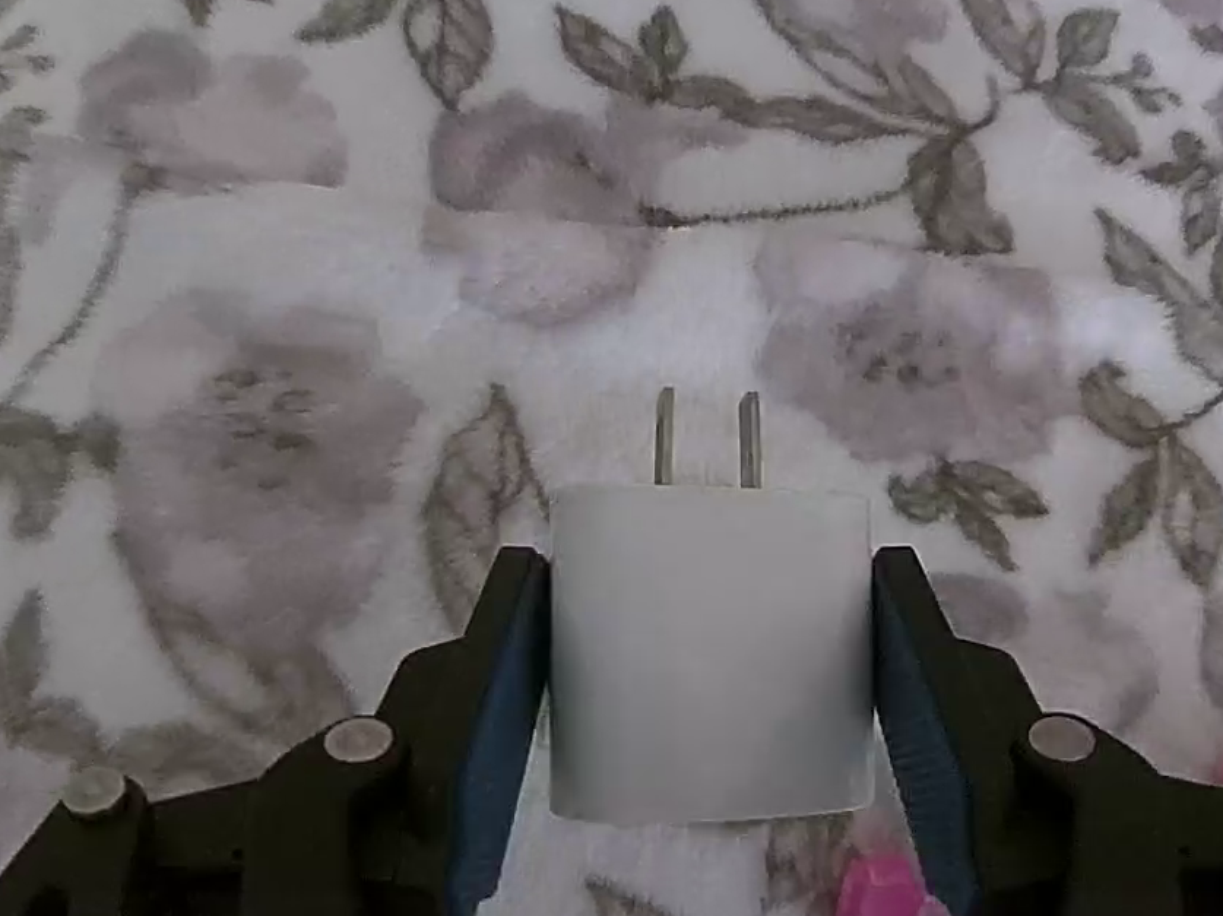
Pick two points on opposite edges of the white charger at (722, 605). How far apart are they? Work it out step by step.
Real size ~ 3.9 cm
Edge pixels: (553, 608), (869, 604)
Size in the image = sqrt((869 - 553)**2 + (608 - 604)**2) = 316 px
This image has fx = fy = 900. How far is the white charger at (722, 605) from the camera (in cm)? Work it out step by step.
Distance from the camera = focal length * real size / size in the image = 900 * 3.9 / 316 = 11.1 cm
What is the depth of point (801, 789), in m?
0.10
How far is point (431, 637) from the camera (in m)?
0.15
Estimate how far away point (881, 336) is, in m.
0.19
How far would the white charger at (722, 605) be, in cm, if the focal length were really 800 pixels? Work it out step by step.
Distance from the camera = focal length * real size / size in the image = 800 * 3.9 / 316 = 9.9 cm
